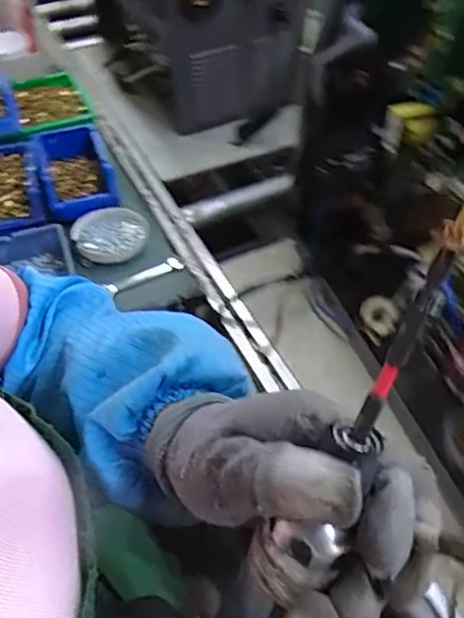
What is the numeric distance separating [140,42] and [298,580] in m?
1.11

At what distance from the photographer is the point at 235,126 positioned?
1017 millimetres

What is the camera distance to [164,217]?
2.859 feet

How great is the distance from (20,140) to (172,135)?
0.29 metres

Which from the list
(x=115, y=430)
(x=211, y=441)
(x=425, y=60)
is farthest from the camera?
(x=425, y=60)

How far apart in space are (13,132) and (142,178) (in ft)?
0.69

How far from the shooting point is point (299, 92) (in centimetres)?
101.8

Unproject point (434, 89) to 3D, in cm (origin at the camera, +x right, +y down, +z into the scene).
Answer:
(20.8, -22.6, 55.5)

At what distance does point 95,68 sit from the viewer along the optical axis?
1158mm

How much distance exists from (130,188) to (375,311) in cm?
43.8

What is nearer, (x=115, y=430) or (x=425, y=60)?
(x=115, y=430)

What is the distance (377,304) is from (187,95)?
568mm

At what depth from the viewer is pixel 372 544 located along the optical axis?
203 millimetres

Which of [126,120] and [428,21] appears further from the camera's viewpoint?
[126,120]

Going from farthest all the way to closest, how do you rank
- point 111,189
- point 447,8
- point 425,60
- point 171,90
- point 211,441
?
point 171,90, point 111,189, point 425,60, point 447,8, point 211,441

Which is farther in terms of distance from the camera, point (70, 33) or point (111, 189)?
point (70, 33)

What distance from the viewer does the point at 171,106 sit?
1.06 m

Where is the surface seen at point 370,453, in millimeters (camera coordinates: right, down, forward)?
(51, 54, 206)

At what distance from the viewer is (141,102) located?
3.566 ft

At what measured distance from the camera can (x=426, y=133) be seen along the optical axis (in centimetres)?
55.3

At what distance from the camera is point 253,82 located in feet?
3.30

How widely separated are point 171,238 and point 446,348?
1.394ft

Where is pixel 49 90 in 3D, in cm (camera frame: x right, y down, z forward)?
(-31.5, -37.7, 93.2)
